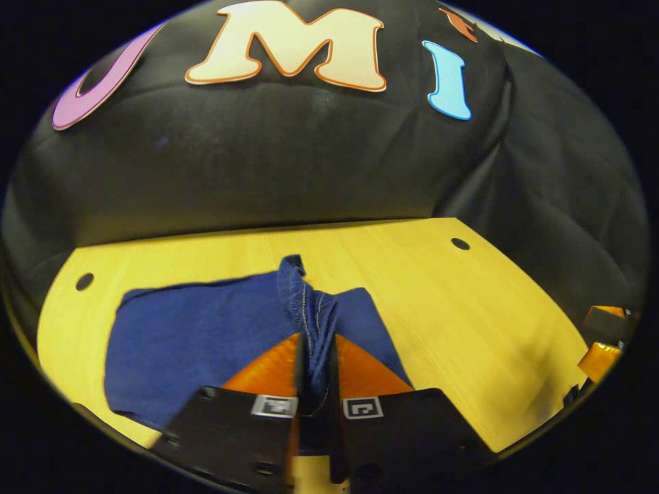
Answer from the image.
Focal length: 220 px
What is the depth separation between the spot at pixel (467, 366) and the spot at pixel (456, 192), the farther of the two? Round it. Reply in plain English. With the spot at pixel (467, 366) set to zero depth, the spot at pixel (456, 192) sits at 0.37 m.
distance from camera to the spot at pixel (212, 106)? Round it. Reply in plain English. The spot at pixel (212, 106) sits 0.23 m from the camera.
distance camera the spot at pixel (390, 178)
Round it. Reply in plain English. From the lens, the spot at pixel (390, 178) is about 0.44 m away.
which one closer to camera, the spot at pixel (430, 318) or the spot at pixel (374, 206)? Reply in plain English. Of the spot at pixel (430, 318) and the spot at pixel (374, 206), the one in front from the camera's view is the spot at pixel (430, 318).
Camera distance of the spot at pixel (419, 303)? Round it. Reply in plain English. The distance from the camera to the spot at pixel (419, 303) is 0.29 m.
